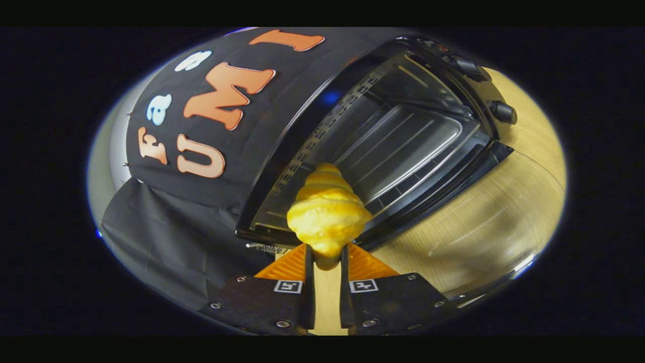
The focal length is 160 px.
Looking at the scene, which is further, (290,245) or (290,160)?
(290,245)

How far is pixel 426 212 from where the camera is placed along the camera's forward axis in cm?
19.5

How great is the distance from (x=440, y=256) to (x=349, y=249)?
0.134 metres

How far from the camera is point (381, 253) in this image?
0.244m

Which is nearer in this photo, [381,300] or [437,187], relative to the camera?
[381,300]

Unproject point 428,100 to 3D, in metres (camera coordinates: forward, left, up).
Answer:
(0.171, -0.145, 0.144)

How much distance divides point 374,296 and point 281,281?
0.165 feet

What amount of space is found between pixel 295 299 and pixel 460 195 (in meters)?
0.223

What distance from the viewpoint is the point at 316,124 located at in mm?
120

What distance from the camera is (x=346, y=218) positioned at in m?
0.125

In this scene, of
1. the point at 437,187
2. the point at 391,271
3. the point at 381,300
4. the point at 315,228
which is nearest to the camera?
the point at 381,300

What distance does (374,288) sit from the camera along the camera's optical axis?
68 mm

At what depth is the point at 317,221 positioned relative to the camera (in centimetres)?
12.5

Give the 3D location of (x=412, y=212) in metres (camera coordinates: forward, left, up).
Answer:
(0.206, -0.119, -0.039)

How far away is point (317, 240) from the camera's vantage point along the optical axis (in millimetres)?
126

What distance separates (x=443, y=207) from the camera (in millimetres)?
183

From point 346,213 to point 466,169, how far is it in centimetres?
17.0

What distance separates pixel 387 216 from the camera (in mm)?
228

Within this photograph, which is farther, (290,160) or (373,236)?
(373,236)

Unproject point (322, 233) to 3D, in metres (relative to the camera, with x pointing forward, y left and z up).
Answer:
(0.124, 0.003, -0.040)

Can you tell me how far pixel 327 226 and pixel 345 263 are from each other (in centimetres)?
3.6

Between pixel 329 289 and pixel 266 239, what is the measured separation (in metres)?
0.213

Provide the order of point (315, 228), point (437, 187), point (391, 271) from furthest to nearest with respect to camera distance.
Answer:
point (437, 187), point (315, 228), point (391, 271)
